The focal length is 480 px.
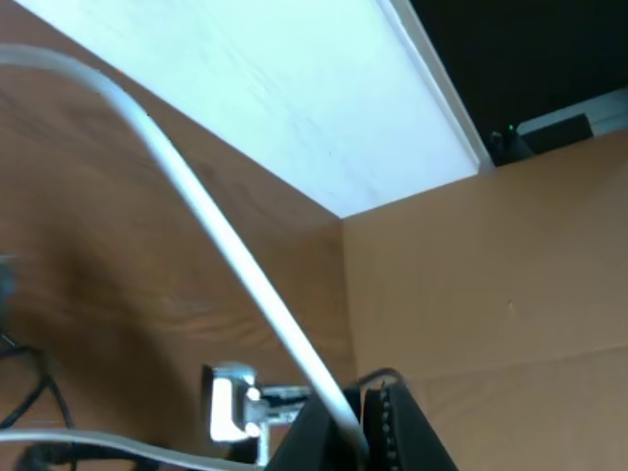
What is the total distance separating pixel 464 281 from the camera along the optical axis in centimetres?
97.1

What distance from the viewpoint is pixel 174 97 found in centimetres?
74.2

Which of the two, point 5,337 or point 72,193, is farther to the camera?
point 72,193

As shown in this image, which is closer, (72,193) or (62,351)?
(62,351)

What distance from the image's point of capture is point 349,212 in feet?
3.791

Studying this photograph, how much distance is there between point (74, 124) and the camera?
0.599 meters

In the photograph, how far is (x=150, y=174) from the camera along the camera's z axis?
0.684 m

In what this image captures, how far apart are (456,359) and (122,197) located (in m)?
0.678

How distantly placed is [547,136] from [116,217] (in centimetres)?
82.1

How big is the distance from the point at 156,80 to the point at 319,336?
54.7 cm

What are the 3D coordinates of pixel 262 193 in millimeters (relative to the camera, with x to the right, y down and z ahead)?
(-93, -78, 912)

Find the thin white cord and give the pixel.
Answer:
(206, 209)

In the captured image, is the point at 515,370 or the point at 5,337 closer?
the point at 5,337

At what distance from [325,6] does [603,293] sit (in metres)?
0.685

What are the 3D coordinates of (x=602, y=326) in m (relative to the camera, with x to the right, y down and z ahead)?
(0.521, 0.164, 0.810)

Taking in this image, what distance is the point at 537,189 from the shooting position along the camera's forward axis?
94.1 centimetres

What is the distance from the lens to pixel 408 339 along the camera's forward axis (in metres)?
1.004

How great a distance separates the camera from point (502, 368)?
88.4 cm
